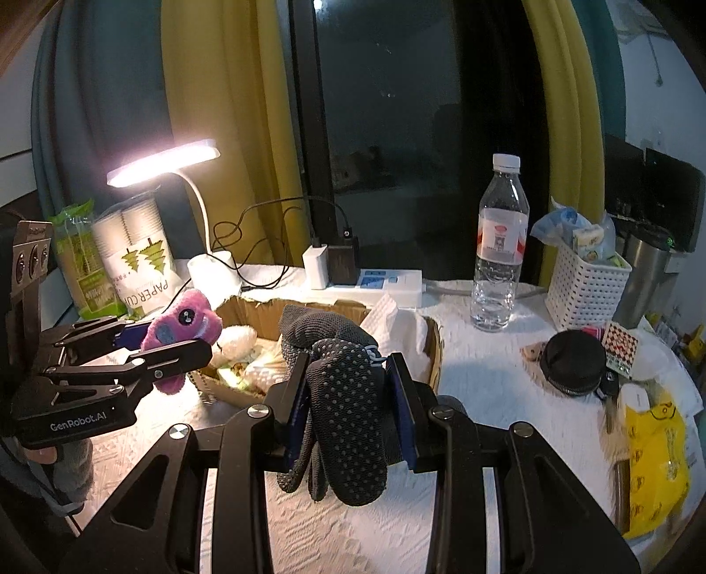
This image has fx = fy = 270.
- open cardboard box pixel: [435, 349]
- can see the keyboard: N
